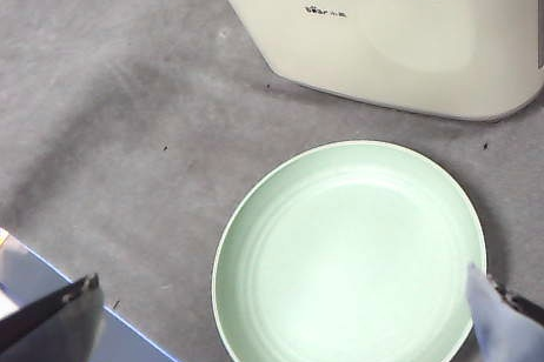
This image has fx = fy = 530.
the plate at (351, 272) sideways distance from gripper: 4.5 cm to the right
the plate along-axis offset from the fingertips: 22.6 cm
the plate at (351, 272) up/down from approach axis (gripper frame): 12.8 cm down
